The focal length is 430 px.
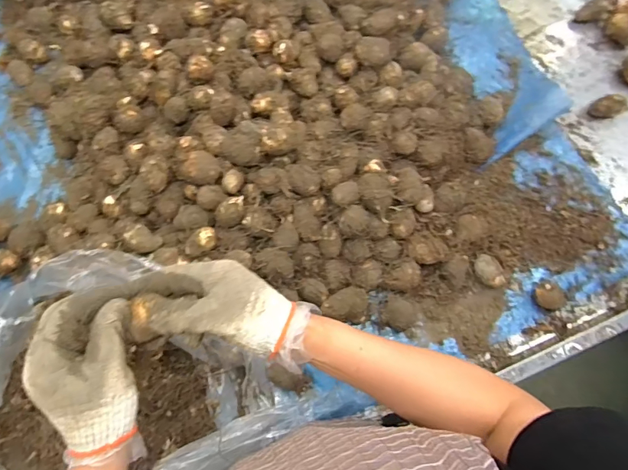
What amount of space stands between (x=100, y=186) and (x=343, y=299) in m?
0.390

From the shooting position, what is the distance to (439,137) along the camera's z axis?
610 mm

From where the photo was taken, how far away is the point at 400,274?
0.584 meters

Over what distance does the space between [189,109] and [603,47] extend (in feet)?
2.227

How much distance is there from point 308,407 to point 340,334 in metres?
0.221

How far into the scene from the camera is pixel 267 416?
1.753 ft

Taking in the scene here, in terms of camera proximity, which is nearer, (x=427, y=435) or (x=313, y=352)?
(x=427, y=435)

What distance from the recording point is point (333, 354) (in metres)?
0.373

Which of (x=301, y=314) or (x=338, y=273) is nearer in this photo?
(x=301, y=314)

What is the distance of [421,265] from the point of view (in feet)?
1.994

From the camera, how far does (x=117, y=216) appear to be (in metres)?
0.591

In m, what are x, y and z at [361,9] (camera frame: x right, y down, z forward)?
(0.070, -0.337, 0.656)

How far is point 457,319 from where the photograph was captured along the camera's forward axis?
1.966 ft

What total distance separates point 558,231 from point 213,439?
21.91 inches

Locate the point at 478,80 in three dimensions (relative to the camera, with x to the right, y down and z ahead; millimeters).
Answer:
(266, -251, 719)

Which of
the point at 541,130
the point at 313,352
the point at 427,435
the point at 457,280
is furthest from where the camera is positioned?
the point at 541,130

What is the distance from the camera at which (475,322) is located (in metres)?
0.598

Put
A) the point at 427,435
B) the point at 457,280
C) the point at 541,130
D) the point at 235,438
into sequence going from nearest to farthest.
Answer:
the point at 427,435, the point at 235,438, the point at 457,280, the point at 541,130

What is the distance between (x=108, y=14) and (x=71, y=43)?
2.90 inches

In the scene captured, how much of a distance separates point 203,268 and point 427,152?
1.239ft

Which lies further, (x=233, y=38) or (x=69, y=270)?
(x=233, y=38)

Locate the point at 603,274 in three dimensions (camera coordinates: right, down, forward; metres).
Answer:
(0.407, 0.057, 0.624)

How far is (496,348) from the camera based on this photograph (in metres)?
0.592
